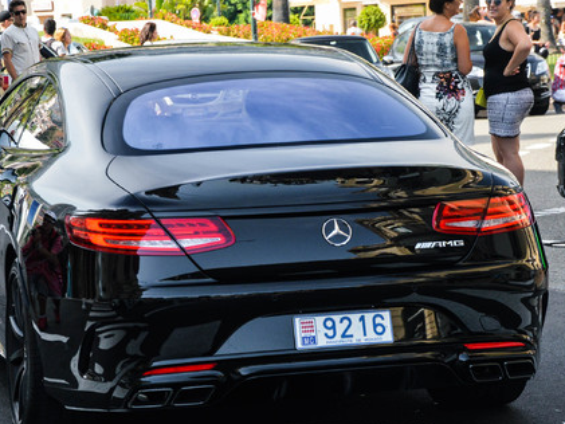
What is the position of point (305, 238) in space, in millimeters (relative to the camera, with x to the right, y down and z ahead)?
(72, 83, 4548)

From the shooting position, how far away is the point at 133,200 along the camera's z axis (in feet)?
14.9

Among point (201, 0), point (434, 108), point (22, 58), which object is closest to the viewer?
point (434, 108)

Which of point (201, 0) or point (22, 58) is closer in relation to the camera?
point (22, 58)

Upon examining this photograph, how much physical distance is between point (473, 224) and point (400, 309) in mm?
394

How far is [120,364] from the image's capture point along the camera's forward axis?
450 centimetres

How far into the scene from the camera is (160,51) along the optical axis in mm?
5874

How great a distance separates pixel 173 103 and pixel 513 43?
6276mm

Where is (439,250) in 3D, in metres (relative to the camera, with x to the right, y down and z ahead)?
(0.51, 0.12, 4.70)

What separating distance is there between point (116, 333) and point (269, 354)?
0.48 m

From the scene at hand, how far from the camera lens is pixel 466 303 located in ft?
15.5

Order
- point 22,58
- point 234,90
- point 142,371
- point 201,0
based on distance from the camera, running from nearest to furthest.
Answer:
point 142,371 → point 234,90 → point 22,58 → point 201,0

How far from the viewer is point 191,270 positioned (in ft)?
14.7

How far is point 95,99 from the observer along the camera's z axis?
207 inches

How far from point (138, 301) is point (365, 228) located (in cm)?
76

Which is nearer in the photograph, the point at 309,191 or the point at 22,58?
the point at 309,191

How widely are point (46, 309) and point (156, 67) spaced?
121cm

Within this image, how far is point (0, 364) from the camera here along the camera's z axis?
665 cm

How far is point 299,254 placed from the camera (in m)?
4.54

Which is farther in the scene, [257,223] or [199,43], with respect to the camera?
[199,43]

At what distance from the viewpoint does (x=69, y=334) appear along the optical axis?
15.2 ft

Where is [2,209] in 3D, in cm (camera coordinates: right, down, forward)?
(-107, -1, 545)

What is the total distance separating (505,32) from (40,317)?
7.03 metres
